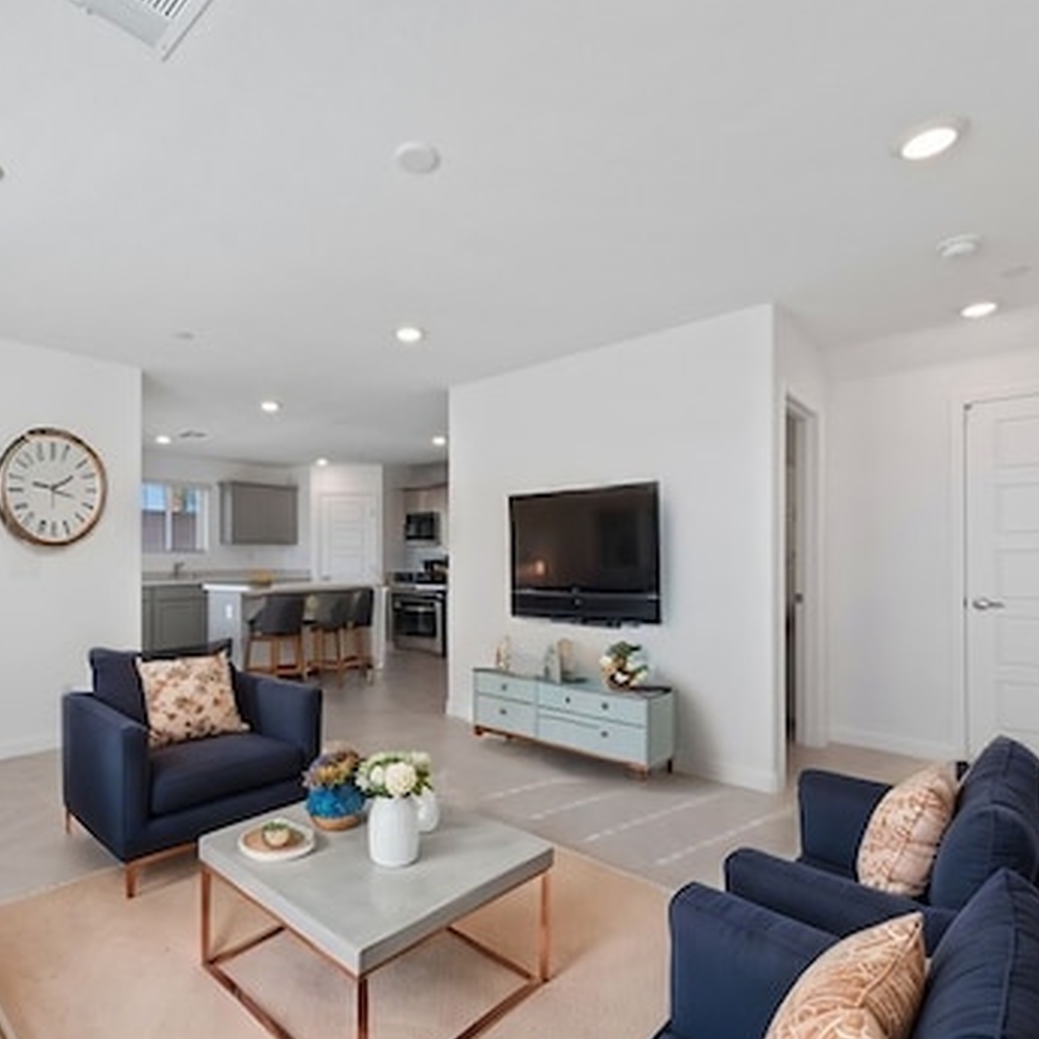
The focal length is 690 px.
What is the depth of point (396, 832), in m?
1.915
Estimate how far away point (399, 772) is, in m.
1.914
